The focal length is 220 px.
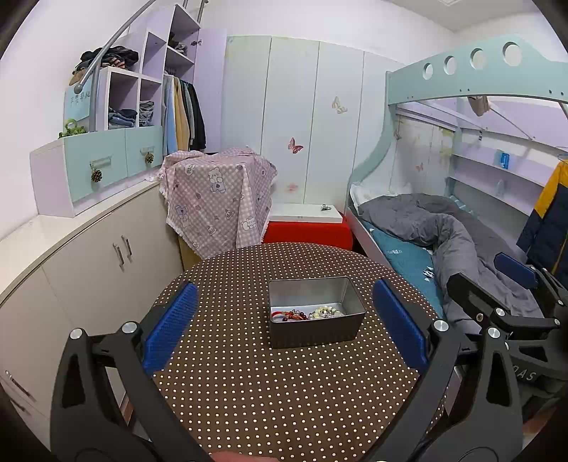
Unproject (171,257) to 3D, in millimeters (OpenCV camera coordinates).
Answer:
(-673, 226, 1162)

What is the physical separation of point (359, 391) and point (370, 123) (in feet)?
6.156

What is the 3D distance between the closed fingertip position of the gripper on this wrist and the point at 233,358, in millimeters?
235

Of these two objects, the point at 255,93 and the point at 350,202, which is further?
the point at 350,202

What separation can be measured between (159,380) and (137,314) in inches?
30.97

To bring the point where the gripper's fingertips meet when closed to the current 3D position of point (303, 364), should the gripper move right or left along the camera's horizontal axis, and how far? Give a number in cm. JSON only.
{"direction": "right", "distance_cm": 2.7}

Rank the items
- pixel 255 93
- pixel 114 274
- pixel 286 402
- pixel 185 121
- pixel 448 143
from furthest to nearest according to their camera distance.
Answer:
pixel 448 143 > pixel 255 93 > pixel 185 121 > pixel 114 274 > pixel 286 402

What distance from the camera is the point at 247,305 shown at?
0.382 m

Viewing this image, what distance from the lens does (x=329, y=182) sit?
1.848m

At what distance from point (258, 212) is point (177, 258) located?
0.609 meters

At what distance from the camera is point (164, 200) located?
1066 mm

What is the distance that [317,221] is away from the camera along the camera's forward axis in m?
1.637

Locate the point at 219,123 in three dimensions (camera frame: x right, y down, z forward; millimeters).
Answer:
(-514, -755, 1557)

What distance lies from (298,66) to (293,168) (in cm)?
87.3

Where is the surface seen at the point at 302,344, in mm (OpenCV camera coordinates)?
(28, 193, 299)

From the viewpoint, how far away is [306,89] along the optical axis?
5.034 feet

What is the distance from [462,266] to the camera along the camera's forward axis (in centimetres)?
68.7

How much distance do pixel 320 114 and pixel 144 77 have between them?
4.340 feet

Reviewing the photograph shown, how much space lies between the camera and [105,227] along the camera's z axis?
23.89 inches

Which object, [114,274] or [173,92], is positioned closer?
[114,274]

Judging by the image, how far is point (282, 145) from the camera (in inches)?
67.79

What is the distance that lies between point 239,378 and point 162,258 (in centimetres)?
101.7

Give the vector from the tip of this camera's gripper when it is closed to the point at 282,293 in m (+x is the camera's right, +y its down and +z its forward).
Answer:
(-0.004, 0.094, 0.238)

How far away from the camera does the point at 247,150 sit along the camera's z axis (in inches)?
63.75

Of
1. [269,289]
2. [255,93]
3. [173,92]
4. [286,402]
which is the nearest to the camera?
[286,402]

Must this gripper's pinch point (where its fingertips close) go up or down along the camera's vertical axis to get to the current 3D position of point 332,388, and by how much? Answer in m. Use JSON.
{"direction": "down", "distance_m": 0.198}

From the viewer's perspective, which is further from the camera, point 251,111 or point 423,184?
point 423,184
